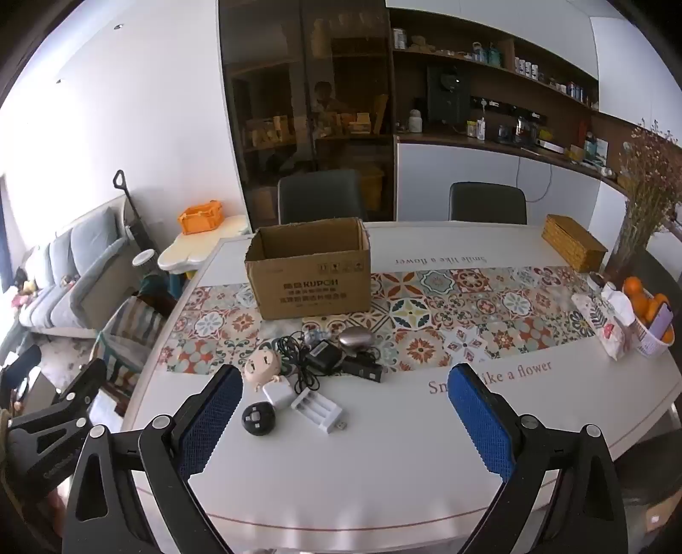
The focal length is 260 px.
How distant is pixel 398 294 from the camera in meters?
0.59

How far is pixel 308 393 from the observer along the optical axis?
0.40 meters

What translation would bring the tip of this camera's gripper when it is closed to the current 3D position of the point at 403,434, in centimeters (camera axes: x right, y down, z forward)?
(8.6, 17.5, 21.6)

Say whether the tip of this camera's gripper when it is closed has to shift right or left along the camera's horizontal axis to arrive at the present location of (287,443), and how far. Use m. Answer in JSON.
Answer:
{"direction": "left", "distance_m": 0.087}

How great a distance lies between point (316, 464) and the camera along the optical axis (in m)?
0.32

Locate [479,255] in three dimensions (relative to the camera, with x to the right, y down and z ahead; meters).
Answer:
(0.397, -0.112, 0.698)

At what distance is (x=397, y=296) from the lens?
1.920 feet

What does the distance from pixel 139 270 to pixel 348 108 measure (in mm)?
1647

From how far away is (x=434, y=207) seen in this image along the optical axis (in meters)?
1.27

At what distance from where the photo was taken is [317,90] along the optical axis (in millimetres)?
1145

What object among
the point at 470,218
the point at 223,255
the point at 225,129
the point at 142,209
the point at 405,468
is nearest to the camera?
the point at 405,468

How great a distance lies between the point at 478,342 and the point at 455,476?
26.4 centimetres

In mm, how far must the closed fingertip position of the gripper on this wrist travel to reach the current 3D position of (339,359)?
337

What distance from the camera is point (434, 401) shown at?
38.2 centimetres

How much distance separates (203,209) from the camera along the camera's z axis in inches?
61.99

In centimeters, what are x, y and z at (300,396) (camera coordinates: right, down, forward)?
(-7.1, 16.4, 39.2)

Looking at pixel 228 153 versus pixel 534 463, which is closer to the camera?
pixel 534 463

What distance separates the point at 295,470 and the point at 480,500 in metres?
0.27

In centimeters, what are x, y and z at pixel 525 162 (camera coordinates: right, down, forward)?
(98.9, -71.8, 105.8)

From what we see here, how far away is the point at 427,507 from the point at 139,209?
2.47 meters

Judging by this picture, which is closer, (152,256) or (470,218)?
(470,218)

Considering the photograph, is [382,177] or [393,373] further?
[382,177]

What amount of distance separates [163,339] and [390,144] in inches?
52.71

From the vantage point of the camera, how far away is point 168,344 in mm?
502

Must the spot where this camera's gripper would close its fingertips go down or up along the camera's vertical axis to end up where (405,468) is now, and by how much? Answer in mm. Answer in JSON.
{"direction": "down", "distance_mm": 210}

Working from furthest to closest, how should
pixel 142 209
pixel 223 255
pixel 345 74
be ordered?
pixel 142 209 > pixel 345 74 > pixel 223 255

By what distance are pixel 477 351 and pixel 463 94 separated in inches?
60.81
